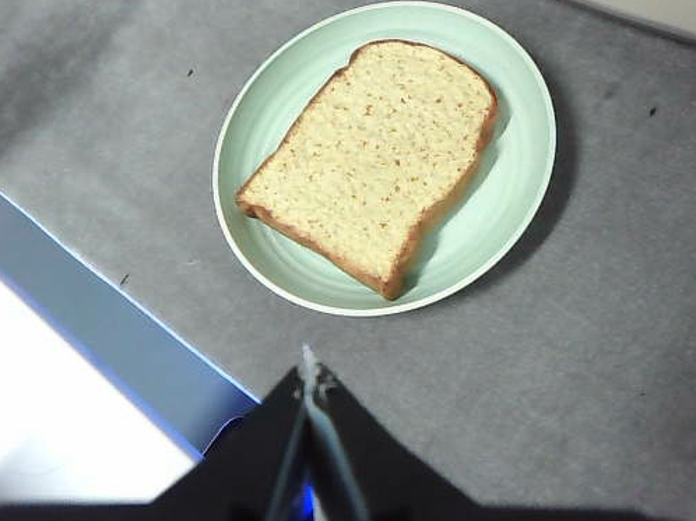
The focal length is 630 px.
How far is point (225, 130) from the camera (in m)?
0.389
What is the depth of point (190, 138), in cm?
43.6
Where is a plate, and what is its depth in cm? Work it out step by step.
Position in the image: (487, 224)
Edges: (226, 238), (542, 80)
Apparent size = √((542 − 226)² + (238 − 80)²) = 353 px
True size ≈ 19.4 cm
Distance from the camera = focal length × true size / apparent size = 630 × 19.4 / 353 = 34.6 cm
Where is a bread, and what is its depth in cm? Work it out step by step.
Position in the image: (375, 161)
Edges: (314, 249), (440, 51)
Apparent size = √((440 − 314)² + (249 − 51)²) = 235 px
True size ≈ 13.9 cm
Distance from the camera = focal length × true size / apparent size = 630 × 13.9 / 235 = 37.3 cm
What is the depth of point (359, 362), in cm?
34.6
